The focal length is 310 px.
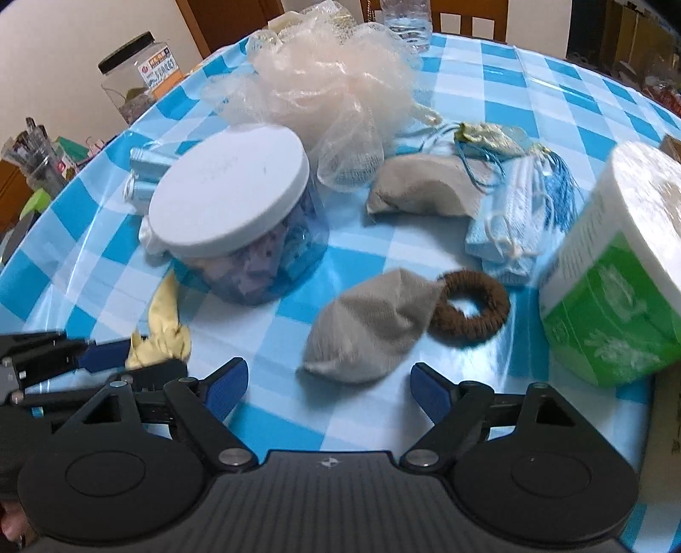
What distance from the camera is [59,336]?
15.1 cm

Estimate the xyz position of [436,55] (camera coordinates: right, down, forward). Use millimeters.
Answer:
(149, -330, 332)

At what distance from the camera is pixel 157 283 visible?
9.01 inches

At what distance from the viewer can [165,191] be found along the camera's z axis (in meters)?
0.17

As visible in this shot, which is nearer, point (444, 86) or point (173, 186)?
point (173, 186)

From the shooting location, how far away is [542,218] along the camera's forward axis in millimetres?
155

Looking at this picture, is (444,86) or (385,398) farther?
(444,86)

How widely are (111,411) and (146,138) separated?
402 millimetres

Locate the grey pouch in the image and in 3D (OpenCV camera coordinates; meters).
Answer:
(370, 329), at (0.018, 0.017, 0.138)

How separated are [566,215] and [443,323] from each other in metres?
0.14

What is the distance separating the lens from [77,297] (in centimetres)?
24.8

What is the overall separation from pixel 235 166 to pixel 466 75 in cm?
32.3

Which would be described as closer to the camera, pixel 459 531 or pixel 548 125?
pixel 459 531

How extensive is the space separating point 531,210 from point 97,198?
0.43m

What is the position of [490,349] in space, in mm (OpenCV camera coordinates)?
(90, 32, 159)

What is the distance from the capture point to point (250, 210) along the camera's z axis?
0.470 feet

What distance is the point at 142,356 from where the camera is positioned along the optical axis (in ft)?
0.55

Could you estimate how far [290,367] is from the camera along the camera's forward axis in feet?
0.58
